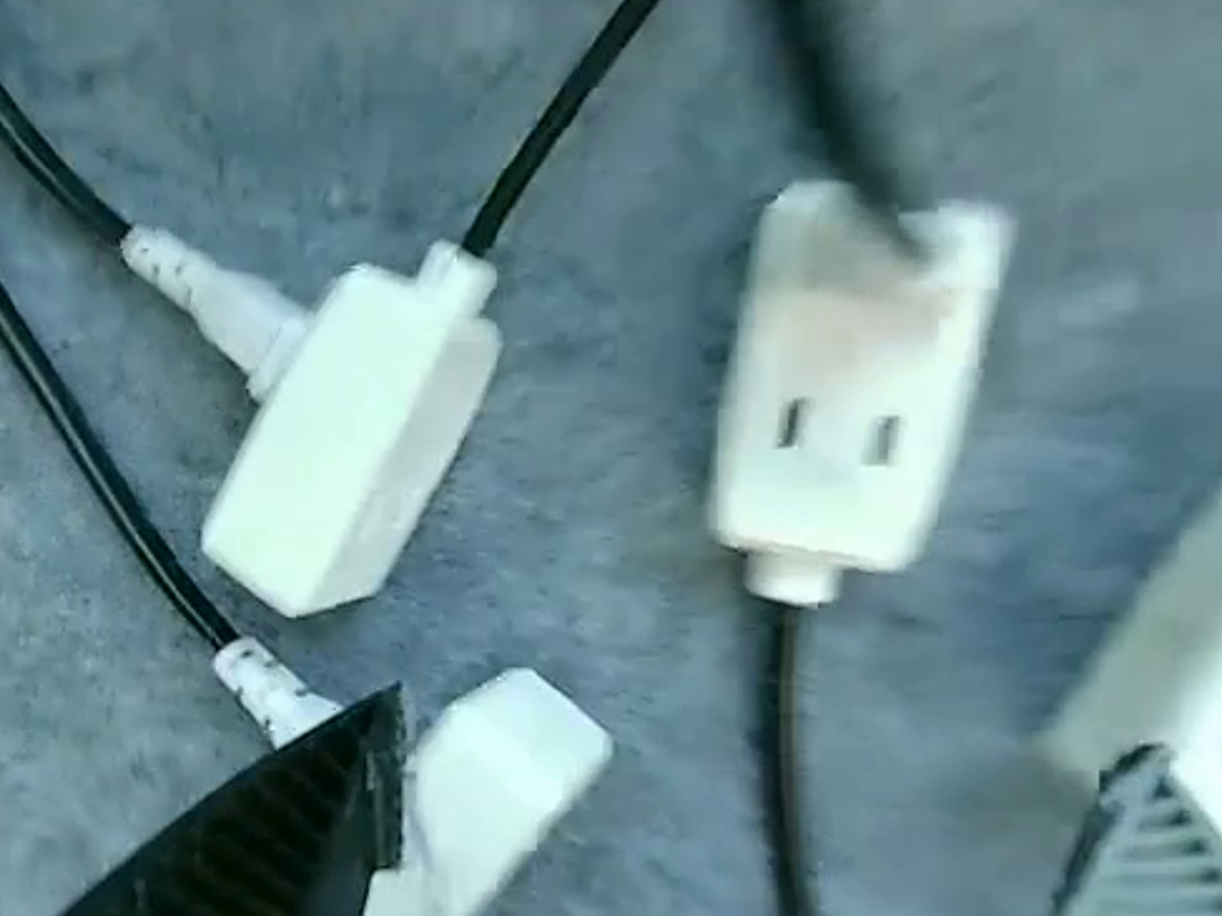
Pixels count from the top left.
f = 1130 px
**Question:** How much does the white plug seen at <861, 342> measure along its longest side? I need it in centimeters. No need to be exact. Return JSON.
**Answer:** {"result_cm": 5}

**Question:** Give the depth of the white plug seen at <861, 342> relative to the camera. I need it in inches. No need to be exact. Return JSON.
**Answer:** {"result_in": 6}

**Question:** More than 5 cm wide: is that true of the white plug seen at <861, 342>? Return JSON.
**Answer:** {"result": false}

